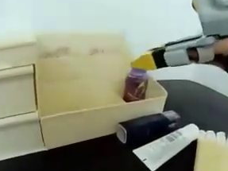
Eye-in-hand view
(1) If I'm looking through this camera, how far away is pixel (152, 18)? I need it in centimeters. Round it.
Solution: About 47 cm.
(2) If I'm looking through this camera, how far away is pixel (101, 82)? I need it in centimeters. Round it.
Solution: About 32 cm.
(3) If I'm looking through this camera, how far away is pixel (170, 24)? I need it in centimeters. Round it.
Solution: About 51 cm.
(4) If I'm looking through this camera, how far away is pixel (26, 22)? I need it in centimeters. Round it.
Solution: About 33 cm.
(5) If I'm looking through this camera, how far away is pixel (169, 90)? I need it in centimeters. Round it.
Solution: About 49 cm.
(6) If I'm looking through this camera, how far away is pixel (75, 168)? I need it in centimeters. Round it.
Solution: About 19 cm.
